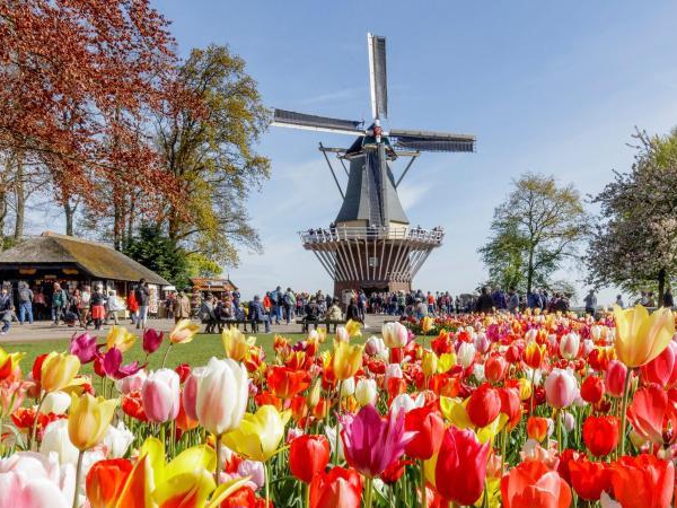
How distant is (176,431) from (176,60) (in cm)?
1007

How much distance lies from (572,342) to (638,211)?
91.8ft

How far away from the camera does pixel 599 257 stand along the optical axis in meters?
29.3

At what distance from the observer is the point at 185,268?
37.4 meters

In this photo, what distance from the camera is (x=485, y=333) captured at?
170 inches

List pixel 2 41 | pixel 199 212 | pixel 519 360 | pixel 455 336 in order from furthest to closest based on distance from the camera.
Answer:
pixel 199 212 → pixel 2 41 → pixel 455 336 → pixel 519 360

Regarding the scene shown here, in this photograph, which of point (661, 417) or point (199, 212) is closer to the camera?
point (661, 417)

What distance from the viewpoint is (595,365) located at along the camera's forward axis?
2823mm

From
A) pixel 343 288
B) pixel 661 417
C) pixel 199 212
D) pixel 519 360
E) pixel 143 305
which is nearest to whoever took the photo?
pixel 661 417

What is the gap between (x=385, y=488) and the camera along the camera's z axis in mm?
1850

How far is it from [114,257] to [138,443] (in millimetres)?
33478

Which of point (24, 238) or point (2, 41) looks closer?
point (2, 41)

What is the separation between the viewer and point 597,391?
87.3 inches

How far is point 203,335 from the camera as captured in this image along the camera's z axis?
760 inches

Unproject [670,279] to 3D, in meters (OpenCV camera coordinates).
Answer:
(14.37, 1.10, 29.71)

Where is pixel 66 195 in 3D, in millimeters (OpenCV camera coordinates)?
(-4584, -979, 11969)

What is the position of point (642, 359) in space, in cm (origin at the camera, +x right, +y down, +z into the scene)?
(74, 26, 168)

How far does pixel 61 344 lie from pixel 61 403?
42.8 ft

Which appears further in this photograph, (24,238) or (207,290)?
(207,290)

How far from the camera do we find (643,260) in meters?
27.4

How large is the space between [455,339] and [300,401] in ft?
7.70

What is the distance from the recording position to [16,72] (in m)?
13.0

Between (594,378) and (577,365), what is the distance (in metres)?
1.17
